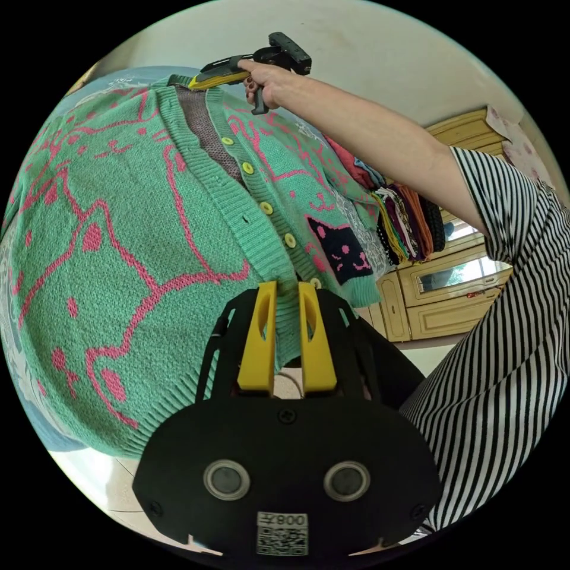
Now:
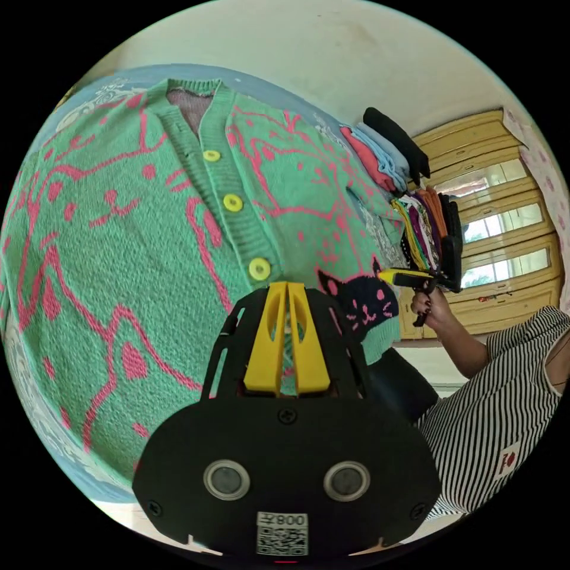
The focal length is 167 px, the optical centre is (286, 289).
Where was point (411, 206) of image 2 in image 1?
[387, 197]
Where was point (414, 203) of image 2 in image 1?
[390, 194]
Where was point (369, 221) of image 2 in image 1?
[339, 202]
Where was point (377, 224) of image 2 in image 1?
[349, 207]
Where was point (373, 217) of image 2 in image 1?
[344, 200]
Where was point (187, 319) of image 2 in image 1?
[144, 215]
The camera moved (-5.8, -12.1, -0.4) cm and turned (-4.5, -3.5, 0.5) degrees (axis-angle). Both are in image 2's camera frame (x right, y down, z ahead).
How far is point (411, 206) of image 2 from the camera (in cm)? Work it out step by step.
Match in image 1: (387, 197)
Lens distortion: too large to triangulate
Estimated depth ≈ 61.2 cm
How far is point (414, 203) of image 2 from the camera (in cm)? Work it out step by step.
Match in image 1: (390, 194)
Lens distortion: too large to triangulate
Estimated depth ≈ 59.6 cm
